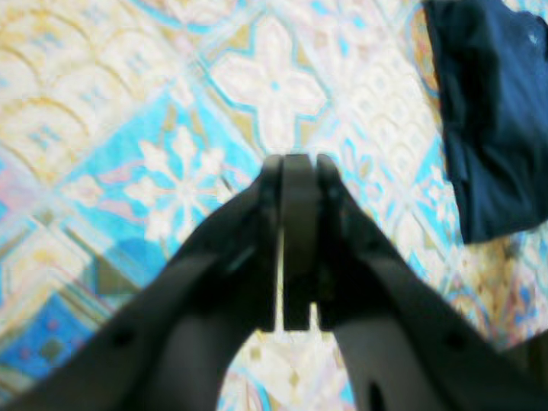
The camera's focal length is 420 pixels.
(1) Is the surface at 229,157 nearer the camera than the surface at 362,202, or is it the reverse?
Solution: surface at 229,157
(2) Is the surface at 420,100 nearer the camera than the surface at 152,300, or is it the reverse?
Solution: surface at 152,300
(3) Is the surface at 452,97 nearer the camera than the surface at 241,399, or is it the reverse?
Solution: surface at 241,399
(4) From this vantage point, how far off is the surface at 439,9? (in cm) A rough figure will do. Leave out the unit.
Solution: 38
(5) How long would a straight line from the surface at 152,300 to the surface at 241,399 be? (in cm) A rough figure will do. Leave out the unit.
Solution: 17
